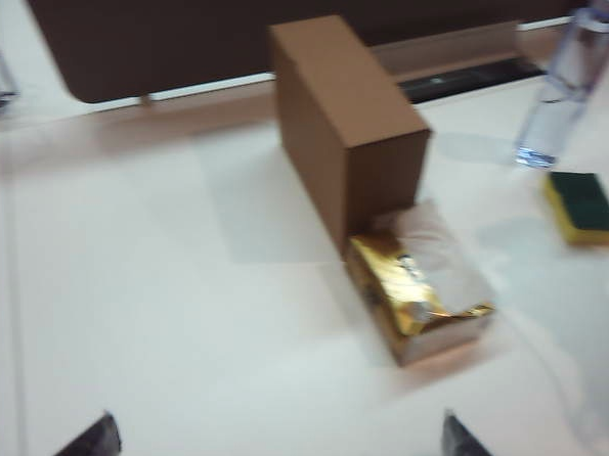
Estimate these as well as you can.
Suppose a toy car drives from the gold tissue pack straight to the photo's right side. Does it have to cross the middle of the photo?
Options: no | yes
no
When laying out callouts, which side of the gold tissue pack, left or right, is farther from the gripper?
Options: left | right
right
